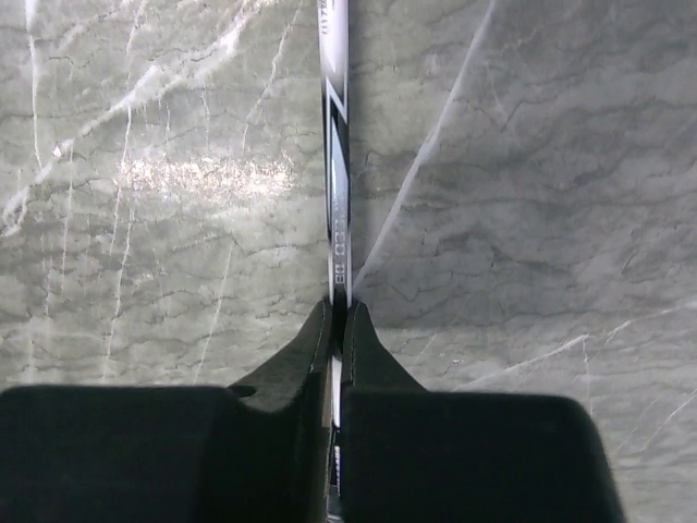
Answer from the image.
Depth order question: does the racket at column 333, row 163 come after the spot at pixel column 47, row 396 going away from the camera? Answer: Yes.
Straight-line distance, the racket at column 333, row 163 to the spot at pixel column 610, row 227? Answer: 0.087 metres.
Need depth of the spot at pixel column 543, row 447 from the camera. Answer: 0.031 metres.
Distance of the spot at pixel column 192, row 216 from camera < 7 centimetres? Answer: No.
